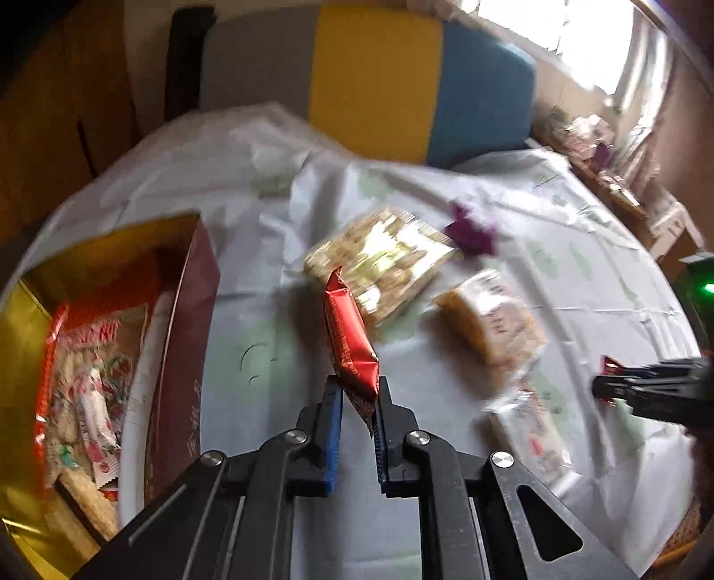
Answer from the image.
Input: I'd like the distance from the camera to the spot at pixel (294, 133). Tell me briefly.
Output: I'd say 54.5 cm.
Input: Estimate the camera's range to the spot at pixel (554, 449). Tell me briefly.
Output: Approximately 12.5 cm.
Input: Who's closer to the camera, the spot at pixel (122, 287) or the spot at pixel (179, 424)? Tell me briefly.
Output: The spot at pixel (179, 424) is in front.
